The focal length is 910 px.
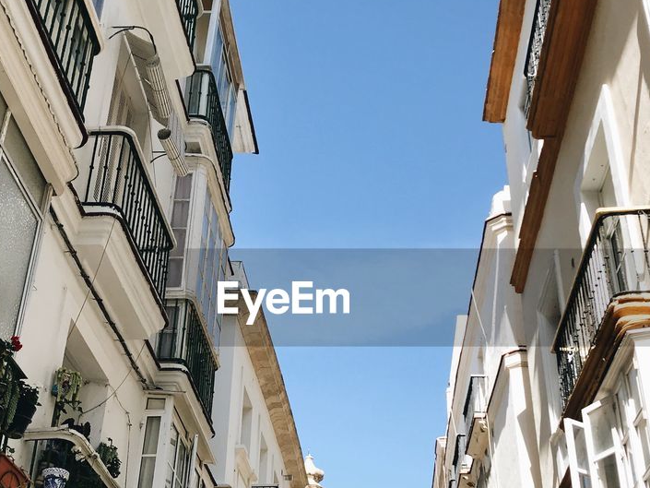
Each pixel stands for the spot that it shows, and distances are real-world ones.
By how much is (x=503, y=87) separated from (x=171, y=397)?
7.90 meters

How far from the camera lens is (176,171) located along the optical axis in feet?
38.9

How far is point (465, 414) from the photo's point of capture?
19.6m

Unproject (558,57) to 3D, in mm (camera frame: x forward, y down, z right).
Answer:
(9828, -1995, 2509)

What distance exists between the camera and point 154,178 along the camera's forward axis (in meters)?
10.8

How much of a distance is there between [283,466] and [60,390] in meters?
14.2

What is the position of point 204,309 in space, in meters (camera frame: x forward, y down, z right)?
(11.94, 0.86, -1.57)

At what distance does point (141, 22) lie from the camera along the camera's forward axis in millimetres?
10026

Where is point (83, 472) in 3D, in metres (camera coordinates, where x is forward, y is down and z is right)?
(6.85, 1.72, -1.82)

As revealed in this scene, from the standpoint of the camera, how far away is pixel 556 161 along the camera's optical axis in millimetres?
10994

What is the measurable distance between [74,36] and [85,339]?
2.60 metres

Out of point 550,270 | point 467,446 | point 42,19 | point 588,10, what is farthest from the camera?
point 467,446

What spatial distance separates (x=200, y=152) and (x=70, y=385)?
5.44 metres

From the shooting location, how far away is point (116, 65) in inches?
366

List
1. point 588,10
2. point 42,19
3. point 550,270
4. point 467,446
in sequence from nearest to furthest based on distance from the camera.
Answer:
point 42,19 < point 588,10 < point 550,270 < point 467,446

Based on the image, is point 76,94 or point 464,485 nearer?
point 76,94

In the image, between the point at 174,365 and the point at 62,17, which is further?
the point at 174,365

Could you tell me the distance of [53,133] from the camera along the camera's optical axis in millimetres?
6447

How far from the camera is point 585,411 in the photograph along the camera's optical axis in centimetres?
771

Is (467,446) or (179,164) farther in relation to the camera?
(467,446)

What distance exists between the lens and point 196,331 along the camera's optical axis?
1100cm

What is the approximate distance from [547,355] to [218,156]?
546 cm

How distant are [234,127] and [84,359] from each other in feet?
25.7
